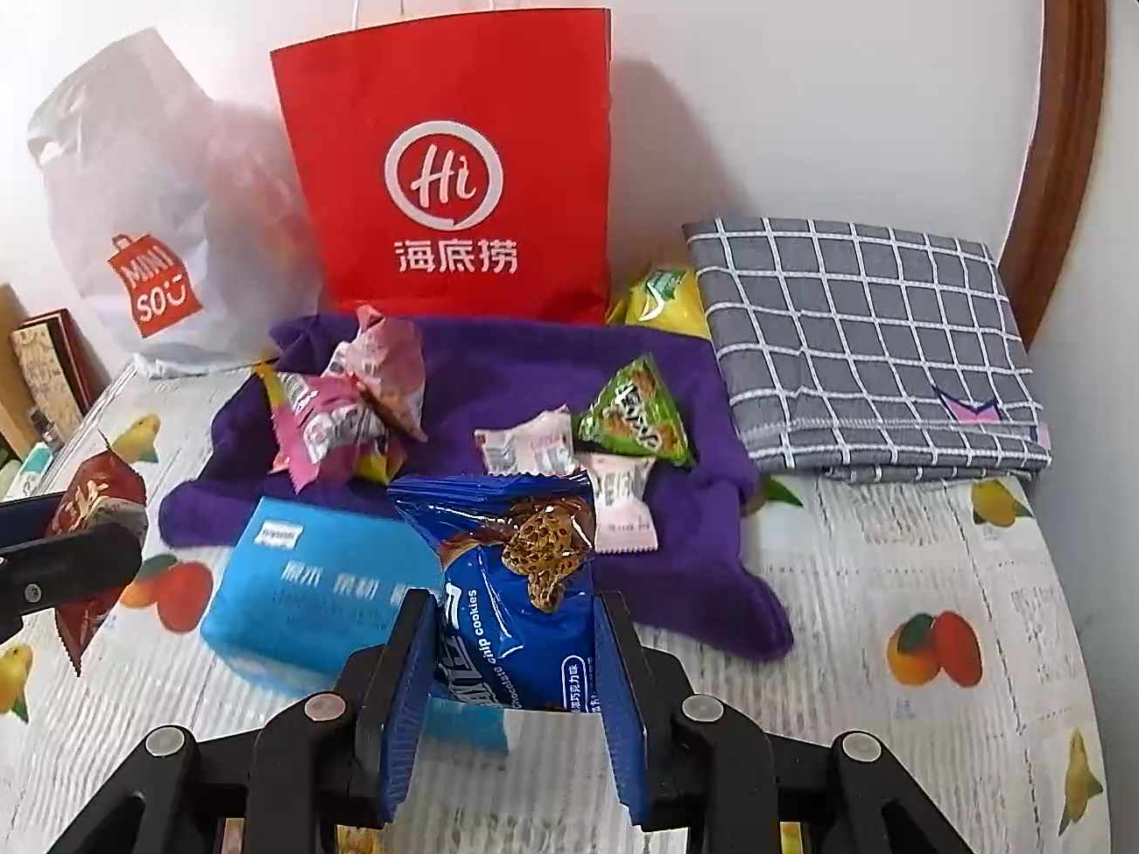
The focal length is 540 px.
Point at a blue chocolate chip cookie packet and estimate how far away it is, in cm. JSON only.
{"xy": [513, 591], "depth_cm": 11.4}
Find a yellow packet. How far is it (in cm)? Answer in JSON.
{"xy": [662, 302], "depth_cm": 40.0}
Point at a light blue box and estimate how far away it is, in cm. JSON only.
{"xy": [320, 600], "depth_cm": 22.6}
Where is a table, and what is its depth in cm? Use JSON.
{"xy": [942, 539], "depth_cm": 28.8}
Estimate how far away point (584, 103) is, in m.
0.279
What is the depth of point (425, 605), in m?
0.110
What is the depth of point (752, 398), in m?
0.332
